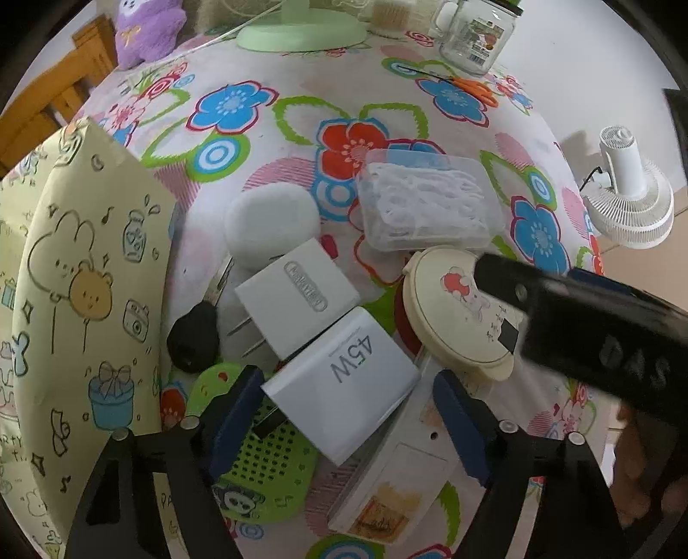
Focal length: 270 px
### What distance is the point at [214, 390] from the camera at?
11.5 centimeters

### How much distance separates the camera from the point at [195, 253]?
13.6 centimeters

### How far apart are the point at [373, 293] and the point at [274, 483] in real space, point to point?
11.7 centimeters

### In terms of depth, which comes first from the camera: the point at [473, 496] or the point at [293, 391]?
the point at [293, 391]

